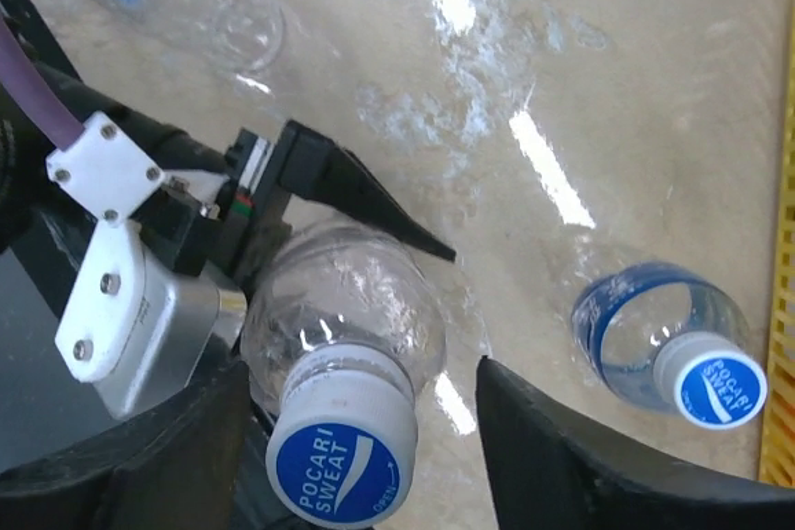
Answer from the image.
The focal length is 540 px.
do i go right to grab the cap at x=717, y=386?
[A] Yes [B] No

[A]

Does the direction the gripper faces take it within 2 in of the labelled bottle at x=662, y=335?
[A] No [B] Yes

[A]

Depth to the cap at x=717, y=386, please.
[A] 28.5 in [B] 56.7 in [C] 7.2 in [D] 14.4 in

[C]

